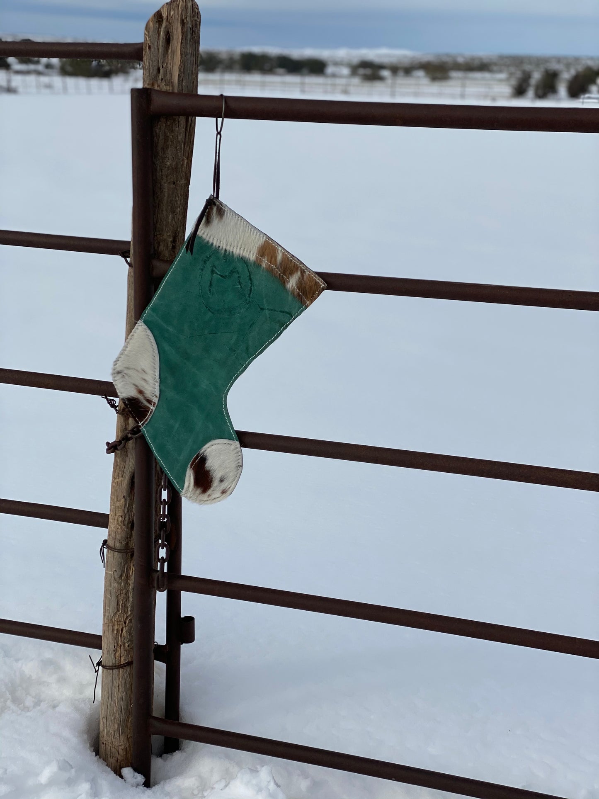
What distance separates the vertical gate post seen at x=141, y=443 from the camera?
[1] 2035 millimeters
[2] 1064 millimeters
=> [1] 2035 millimeters
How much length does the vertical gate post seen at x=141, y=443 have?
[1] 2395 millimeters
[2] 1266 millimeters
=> [2] 1266 millimeters
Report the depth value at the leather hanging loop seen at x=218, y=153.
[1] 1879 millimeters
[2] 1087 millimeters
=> [1] 1879 millimeters
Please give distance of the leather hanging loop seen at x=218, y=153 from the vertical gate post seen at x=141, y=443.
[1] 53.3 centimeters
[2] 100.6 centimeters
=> [1] 53.3 centimeters
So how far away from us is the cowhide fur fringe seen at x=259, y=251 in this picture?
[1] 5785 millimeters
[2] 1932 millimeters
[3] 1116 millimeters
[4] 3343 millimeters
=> [2] 1932 millimeters
